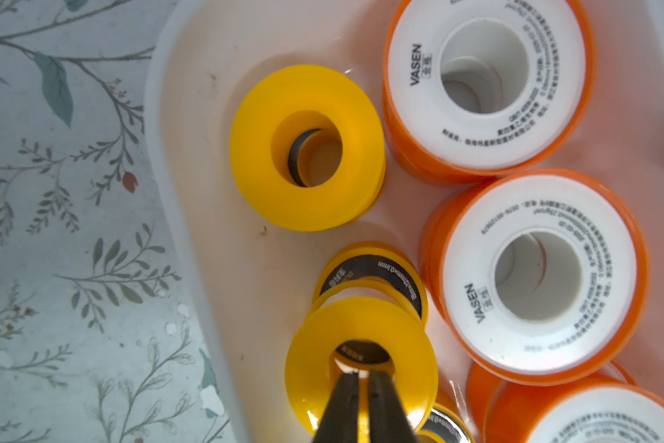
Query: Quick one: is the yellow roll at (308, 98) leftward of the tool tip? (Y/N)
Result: Y
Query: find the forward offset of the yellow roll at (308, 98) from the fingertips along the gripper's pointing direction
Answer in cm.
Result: 5.3 cm
